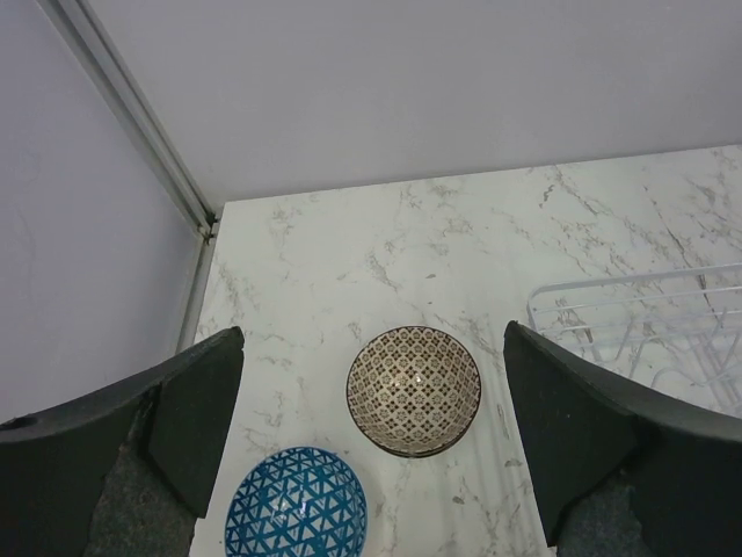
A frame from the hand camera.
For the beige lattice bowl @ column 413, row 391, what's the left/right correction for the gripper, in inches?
1.4in to the right.

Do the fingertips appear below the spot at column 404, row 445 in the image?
Nope.

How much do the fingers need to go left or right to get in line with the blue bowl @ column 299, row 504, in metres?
0.069m to the left.

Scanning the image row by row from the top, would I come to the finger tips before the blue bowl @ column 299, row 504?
Yep.

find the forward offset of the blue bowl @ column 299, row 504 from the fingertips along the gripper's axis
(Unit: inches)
1.0in.

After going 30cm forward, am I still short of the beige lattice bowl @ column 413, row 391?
Nope.

